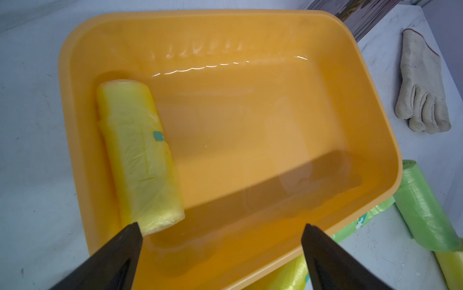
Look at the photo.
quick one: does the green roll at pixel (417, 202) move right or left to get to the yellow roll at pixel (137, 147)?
Left

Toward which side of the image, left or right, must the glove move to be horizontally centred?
Left

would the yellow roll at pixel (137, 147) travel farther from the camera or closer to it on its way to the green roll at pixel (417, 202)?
Farther

